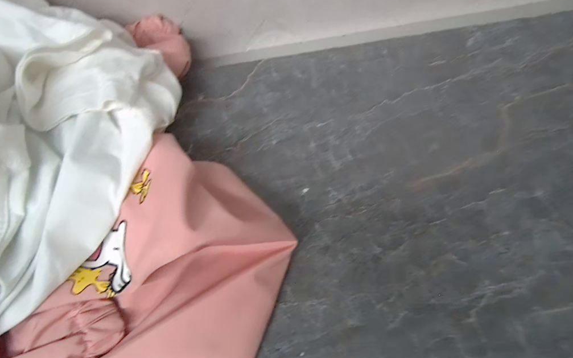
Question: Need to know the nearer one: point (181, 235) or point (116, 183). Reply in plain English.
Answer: Pretty sure it's point (181, 235).

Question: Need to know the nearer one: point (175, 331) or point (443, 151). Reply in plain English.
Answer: Pretty sure it's point (175, 331).

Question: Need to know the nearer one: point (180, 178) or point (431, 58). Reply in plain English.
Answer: Pretty sure it's point (180, 178).

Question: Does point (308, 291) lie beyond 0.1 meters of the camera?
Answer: yes

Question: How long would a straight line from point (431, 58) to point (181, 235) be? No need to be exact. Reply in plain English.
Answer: Estimated: 0.26 meters.

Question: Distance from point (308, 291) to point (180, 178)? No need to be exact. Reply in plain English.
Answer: ~0.11 meters

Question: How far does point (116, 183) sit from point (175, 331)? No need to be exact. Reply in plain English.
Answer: 0.10 meters or so.

